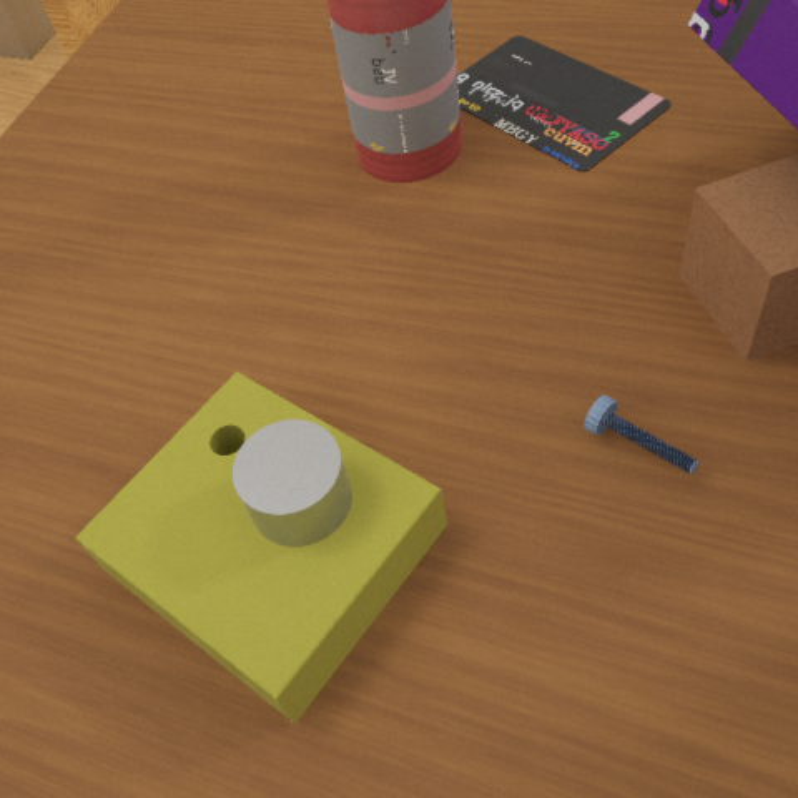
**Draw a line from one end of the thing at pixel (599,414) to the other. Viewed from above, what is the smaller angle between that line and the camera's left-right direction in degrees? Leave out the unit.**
41

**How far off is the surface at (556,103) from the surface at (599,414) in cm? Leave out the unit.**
17

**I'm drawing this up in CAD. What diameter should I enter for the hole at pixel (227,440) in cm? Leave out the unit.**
1

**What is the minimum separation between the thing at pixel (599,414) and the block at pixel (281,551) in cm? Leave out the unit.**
5

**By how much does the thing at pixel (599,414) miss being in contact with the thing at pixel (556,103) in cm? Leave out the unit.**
11

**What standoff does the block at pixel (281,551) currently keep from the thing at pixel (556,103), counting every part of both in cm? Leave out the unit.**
16

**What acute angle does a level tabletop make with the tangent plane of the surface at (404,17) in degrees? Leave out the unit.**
90

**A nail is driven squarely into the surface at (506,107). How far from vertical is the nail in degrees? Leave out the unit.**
0

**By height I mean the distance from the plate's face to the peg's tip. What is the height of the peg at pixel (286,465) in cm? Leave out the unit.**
2

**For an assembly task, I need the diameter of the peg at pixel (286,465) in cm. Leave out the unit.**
3

